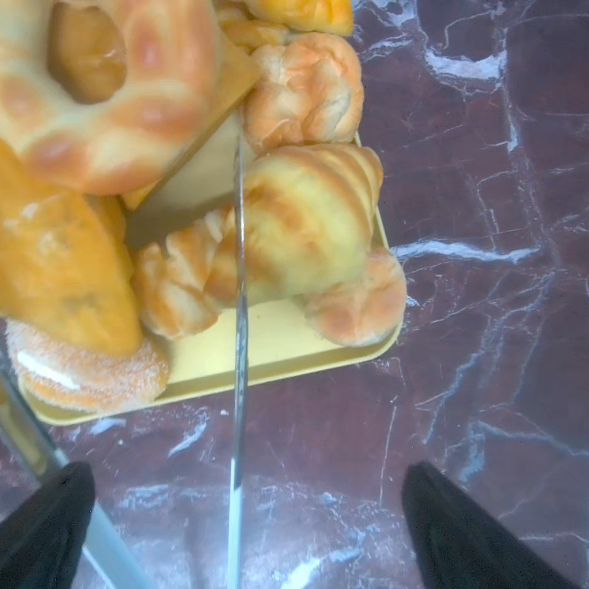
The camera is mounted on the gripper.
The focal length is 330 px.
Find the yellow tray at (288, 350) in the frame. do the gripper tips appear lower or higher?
Lower
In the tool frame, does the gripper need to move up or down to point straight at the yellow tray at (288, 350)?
Down
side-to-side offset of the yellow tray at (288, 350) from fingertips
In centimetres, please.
Right by 2.9 cm
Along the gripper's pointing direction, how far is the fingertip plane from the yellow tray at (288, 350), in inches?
5.2 in
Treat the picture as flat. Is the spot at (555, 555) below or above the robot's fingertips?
Below
